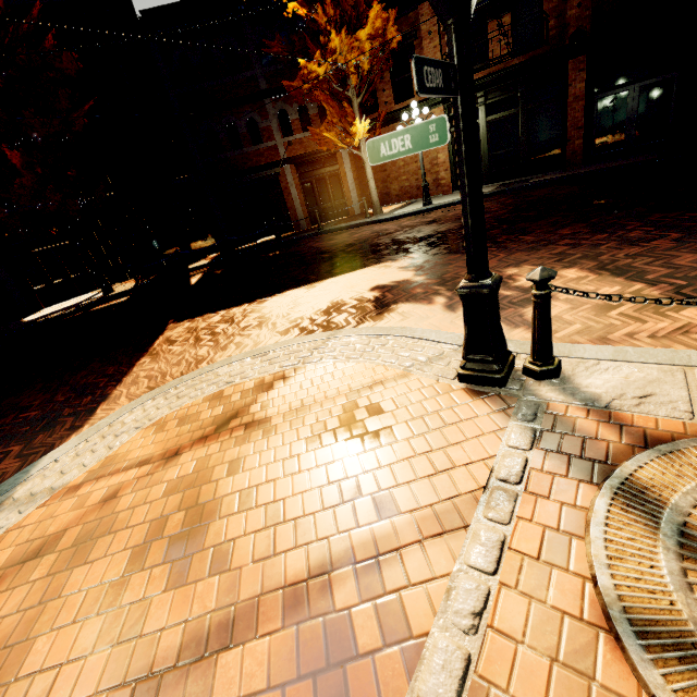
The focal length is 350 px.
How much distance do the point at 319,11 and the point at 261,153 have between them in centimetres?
662

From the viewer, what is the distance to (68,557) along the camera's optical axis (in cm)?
238

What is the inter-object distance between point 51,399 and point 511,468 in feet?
21.7

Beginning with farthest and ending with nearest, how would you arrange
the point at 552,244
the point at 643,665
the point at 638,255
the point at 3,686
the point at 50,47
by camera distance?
the point at 50,47 > the point at 552,244 > the point at 638,255 > the point at 3,686 > the point at 643,665

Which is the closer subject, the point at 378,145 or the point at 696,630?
the point at 696,630

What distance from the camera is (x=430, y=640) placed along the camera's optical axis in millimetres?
1459

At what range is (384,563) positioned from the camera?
1810mm

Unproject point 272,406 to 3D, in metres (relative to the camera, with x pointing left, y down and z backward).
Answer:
(0.79, 0.61, -3.64)

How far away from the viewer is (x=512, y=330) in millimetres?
3869

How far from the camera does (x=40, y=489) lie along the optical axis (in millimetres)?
3150

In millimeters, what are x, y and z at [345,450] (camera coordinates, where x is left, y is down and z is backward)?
(20, 765, -2619)

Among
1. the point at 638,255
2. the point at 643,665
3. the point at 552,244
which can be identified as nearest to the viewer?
the point at 643,665

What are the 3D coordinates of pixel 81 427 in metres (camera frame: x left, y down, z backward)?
(3.35, 0.99, -4.37)

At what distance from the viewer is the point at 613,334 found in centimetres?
331

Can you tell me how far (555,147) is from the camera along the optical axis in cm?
1361

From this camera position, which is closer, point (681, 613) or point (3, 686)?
point (681, 613)

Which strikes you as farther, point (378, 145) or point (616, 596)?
point (378, 145)

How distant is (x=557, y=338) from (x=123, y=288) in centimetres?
1639

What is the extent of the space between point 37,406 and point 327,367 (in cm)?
474

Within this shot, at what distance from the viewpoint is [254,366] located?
4613mm

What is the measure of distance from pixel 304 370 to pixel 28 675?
3.01 meters

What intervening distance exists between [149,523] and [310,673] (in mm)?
1589

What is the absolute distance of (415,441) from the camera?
8.31 feet
